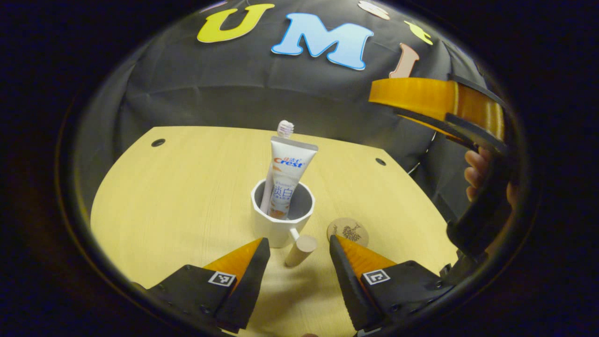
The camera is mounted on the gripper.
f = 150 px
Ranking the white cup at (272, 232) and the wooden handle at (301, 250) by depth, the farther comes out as the white cup.
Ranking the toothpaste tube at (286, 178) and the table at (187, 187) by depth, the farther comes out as the table.
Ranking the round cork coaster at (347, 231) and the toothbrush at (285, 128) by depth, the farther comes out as the round cork coaster.
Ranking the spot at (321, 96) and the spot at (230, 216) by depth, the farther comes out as the spot at (321, 96).
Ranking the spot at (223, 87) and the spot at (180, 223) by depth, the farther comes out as the spot at (223, 87).
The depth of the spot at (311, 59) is 0.419 m.
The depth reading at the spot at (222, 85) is 0.439 m.
